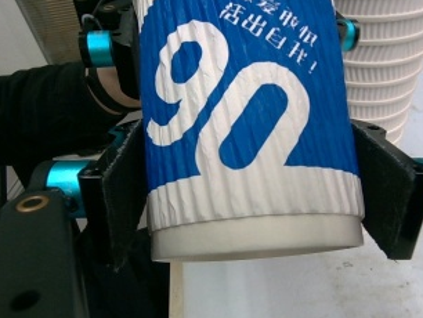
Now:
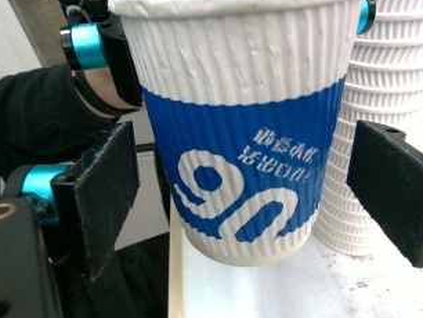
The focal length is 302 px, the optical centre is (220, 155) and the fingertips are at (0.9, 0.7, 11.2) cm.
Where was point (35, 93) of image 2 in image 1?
[48, 88]
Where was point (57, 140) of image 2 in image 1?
[66, 132]
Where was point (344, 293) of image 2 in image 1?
[331, 272]
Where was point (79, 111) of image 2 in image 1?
[90, 107]
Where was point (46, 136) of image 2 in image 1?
[56, 128]
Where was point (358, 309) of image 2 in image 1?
[343, 285]
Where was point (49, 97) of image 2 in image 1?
[61, 93]
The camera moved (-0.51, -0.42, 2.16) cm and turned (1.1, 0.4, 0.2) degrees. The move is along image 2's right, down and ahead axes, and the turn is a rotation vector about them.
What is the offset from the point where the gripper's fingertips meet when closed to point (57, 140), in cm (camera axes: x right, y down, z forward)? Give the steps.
In image 1: (66, 132)
Lens distortion: small
Corrected for the turn = (66, 132) rotated by (-1.1, -0.4, -0.2) degrees = (63, 138)
Shift in x = 63 - 57 = 6 px, too small to triangulate
Estimated depth ≈ 29.4 cm
Right of the camera = (x - centre x) * depth / focal length = (57 - 220) * 29.4 / 302 = -15.9 cm
Down from the camera = (y - centre y) * depth / focal length = (140 - 155) * 29.4 / 302 = -1.5 cm
From the fingertips = (right, down, depth) - fingertips = (-15.9, -1.5, 29.4) - (0.9, 0.7, 11.2) = (-16.8, -2.2, 18.2) cm
Would the fingertips close on that exact spot? no
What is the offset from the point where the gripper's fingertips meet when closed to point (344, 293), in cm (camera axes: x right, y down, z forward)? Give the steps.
In image 1: (331, 272)
Lens distortion: small
Corrected for the turn = (331, 272) rotated by (-1.1, -0.4, -0.2) degrees = (330, 278)
Shift in y = 278 - 293 = -15 px
Pixels from centre = 278 - 155 = 123 px
Depth = (focal length * move down - pixels from centre * move ahead) / shift = (302 * (-0.42) - 123 * 2.16) / (-15) = (-126.84 - 265.68) / (-15) = -392.52 / (-15) = 26.2 cm
Right of the camera ≈ 10.9 cm
Down from the camera ≈ 12.1 cm
From the fingertips = (right, down, depth) - fingertips = (10.9, 12.1, 26.2) - (0.9, 0.7, 11.2) = (10.0, 11.4, 15.0) cm
Would the fingertips close on that exact spot? no
